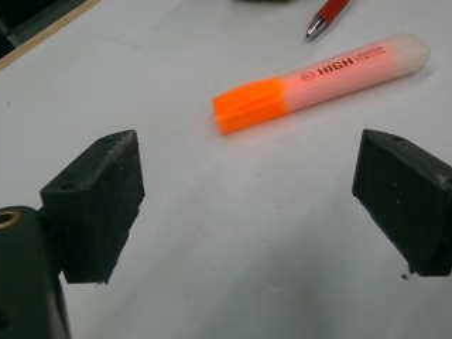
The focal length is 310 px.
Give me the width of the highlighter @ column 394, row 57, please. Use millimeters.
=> Something like 22 millimeters.
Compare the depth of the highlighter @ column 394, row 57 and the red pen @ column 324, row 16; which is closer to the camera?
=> The highlighter sits closer.
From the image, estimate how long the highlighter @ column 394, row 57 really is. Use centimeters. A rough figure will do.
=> It measures roughly 12 centimeters.
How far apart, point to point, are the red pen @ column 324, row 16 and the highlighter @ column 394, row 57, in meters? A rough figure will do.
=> I get 0.07 meters.
